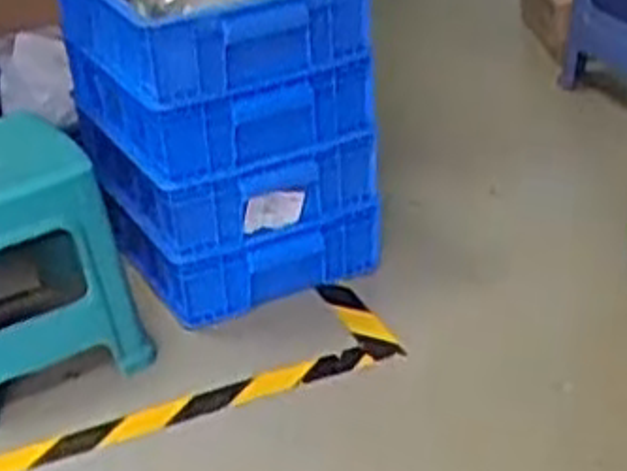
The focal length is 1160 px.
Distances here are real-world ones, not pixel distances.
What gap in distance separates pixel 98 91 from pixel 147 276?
0.231m

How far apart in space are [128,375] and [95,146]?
0.284m

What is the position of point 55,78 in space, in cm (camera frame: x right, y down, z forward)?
(-36.8, -22.5, 163.9)

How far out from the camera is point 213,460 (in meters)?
1.285

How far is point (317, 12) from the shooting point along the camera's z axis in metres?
1.219

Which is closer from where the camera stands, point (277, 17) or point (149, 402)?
point (277, 17)

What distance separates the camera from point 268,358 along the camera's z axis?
139.2 cm

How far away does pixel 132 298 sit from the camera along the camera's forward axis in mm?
1329

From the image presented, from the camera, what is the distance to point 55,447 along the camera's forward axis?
47.90 inches

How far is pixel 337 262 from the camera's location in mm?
1460

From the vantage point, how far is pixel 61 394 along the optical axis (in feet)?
4.376

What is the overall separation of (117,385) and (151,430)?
0.280 ft

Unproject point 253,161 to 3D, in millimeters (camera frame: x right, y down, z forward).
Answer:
(-70, -86, 1344)

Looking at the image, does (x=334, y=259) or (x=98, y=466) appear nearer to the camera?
(x=98, y=466)

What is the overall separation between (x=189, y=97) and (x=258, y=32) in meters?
0.110

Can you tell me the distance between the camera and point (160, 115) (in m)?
1.267

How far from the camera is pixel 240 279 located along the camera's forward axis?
4.538 ft

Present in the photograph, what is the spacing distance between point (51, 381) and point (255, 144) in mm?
361

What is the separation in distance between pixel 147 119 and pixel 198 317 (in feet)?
0.840

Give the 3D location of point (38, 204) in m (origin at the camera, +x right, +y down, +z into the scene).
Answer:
(-0.287, -0.033, 1.193)

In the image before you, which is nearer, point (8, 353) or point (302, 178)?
point (8, 353)
